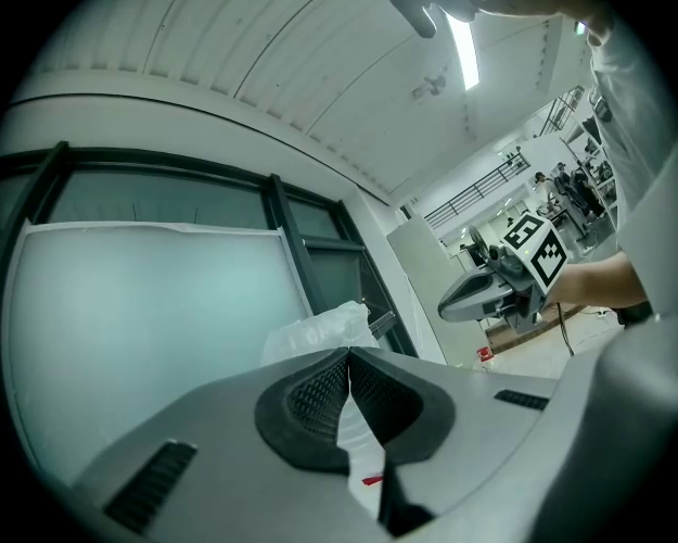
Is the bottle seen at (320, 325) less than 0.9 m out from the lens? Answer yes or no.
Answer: yes
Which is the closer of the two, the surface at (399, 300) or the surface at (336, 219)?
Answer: surface at (399, 300)
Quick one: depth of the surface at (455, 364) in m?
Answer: 1.269
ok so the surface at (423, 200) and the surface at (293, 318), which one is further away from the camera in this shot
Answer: surface at (423, 200)
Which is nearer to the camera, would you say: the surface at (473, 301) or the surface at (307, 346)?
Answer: surface at (473, 301)
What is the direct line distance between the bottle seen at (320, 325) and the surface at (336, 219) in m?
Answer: 1.830
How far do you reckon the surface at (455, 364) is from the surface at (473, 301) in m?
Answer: 1.685
